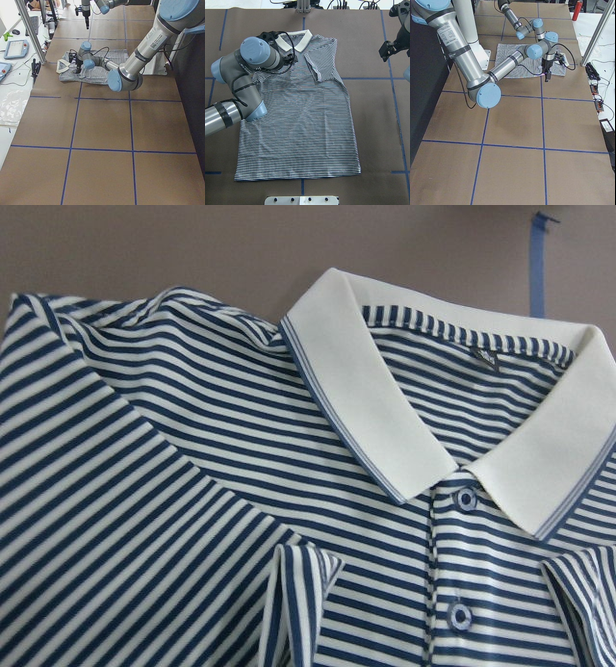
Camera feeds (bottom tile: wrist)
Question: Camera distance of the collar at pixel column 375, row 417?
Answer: approximately 20 cm

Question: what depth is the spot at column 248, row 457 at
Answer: approximately 19 cm

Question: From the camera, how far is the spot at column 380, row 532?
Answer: approximately 19 cm

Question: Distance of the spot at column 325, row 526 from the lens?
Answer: approximately 18 cm

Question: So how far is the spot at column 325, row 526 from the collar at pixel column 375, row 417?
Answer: approximately 5 cm

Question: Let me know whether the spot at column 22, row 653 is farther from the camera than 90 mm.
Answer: yes

